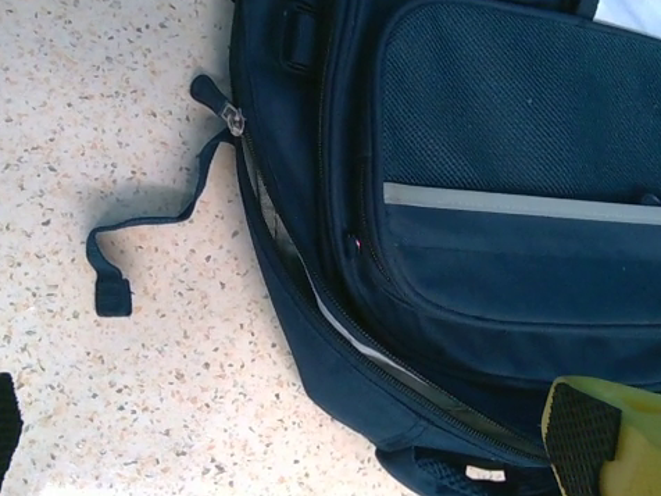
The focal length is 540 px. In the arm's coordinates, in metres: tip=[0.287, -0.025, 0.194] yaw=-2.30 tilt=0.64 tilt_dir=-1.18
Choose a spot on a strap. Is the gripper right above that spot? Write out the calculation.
Strap: at (113, 288)
Where the gripper would land: (162, 306)
Error right in the image: about -0.024 m
Error up in the image: about 0.009 m
Image right, in the arm's axes = (cos(yaw), sin(yaw)) = (cos(-2.30), sin(-2.30)) = (-0.666, -0.746)
Image up, in the arm's axes = (-sin(yaw), cos(yaw)) = (0.746, -0.666)
Move = error right * image right + error up * image up = -0.024 * (-0.666, -0.746) + 0.009 * (0.746, -0.666) = (0.023, 0.012) m
Goal = tip + move = (0.287, -0.025) + (0.023, 0.012) = (0.310, -0.013) m
Length of the move = sqrt(0.023^2 + 0.012^2) = 0.026 m
Lined up (within 0.02 m)? 0.026 >= 0.02, so no
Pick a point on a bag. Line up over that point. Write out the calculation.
Bag: at (468, 114)
Where the gripper would land: (162, 306)
Error right in the image: about 0.137 m
Error up in the image: about 0.093 m
Image right, in the arm's axes = (cos(yaw), sin(yaw)) = (cos(-2.30), sin(-2.30)) = (-0.666, -0.746)
Image up, in the arm's axes = (-sin(yaw), cos(yaw)) = (0.746, -0.666)
Move = error right * image right + error up * image up = 0.137 * (-0.666, -0.746) + 0.093 * (0.746, -0.666) = (-0.022, -0.164) m
Goal = tip + move = (0.287, -0.025) + (-0.022, -0.164) = (0.265, -0.189) m
Length of the move = sqrt((-0.022)^2 + (-0.164)^2) = 0.165 m
Already lined up (within 0.02 m)? 0.165 >= 0.02, so no
